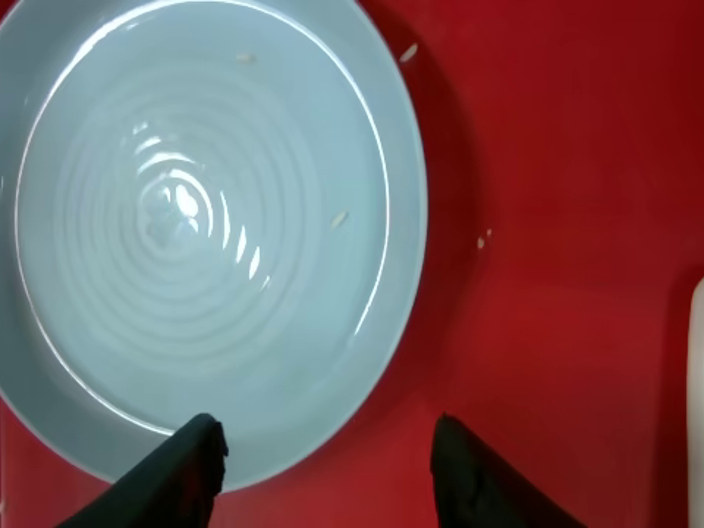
Say which is nearer to the lens: the spot at pixel x=446, y=143 or the plate seen at x=176, y=220.
a. the spot at pixel x=446, y=143
b. the plate seen at x=176, y=220
a
Report the depth value at the spot at pixel x=495, y=206.
a. 4.7 centimeters
b. 14.5 centimeters
c. 8.2 centimeters
d. 2.7 centimeters
b
Of the spot at pixel x=448, y=286 and the spot at pixel x=123, y=182, which is a longer way from the camera?
a. the spot at pixel x=123, y=182
b. the spot at pixel x=448, y=286
a
Please tell me the depth of the spot at pixel x=430, y=211 as seen from the camera.
a. 32.0 centimeters
b. 15.0 centimeters
c. 21.9 centimeters
b
